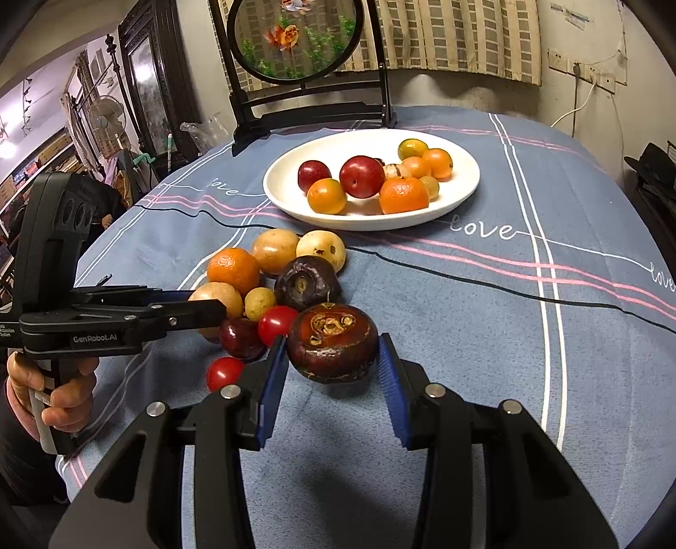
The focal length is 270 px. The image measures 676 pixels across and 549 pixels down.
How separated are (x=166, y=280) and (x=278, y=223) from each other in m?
0.143

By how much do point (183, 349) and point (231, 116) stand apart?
5.173 feet

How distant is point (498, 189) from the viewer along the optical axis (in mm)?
257

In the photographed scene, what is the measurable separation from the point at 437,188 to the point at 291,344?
220 millimetres

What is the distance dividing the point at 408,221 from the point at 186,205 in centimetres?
34.7

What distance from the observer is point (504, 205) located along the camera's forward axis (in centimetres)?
23.5

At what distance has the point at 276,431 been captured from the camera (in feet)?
0.434

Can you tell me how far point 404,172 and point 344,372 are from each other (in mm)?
208

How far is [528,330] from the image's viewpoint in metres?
0.143

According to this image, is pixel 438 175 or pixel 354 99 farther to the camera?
pixel 354 99

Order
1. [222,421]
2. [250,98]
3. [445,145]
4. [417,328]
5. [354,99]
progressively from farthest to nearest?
[250,98], [354,99], [445,145], [417,328], [222,421]

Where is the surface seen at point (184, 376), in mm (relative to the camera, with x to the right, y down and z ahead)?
(-115, 77, 164)

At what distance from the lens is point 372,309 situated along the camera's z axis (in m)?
0.182

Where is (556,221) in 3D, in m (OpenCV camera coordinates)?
(0.228, -0.054, 0.202)

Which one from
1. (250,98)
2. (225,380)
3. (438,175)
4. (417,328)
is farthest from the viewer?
(250,98)

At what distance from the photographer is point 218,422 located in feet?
0.195

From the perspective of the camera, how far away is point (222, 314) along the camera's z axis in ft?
0.547

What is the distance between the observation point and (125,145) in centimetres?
149.7

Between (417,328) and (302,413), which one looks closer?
(302,413)

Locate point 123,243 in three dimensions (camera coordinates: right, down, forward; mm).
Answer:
(-367, -53, 342)

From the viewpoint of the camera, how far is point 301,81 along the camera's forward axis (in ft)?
1.439

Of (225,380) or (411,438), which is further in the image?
(225,380)

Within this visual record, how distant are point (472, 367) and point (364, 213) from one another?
0.583ft
